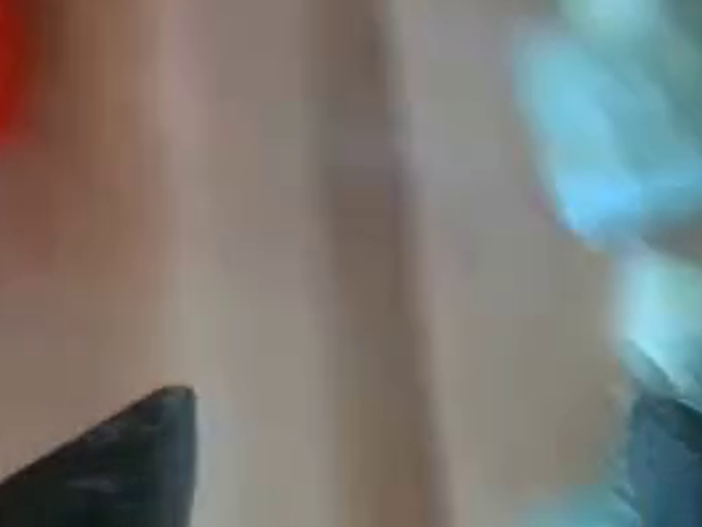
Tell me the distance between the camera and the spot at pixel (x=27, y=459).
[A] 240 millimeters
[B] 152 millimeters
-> B
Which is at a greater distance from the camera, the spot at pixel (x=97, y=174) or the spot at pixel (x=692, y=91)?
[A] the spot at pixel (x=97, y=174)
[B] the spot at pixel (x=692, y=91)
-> A
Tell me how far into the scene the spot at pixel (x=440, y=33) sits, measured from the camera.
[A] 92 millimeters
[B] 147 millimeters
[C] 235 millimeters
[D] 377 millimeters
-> B
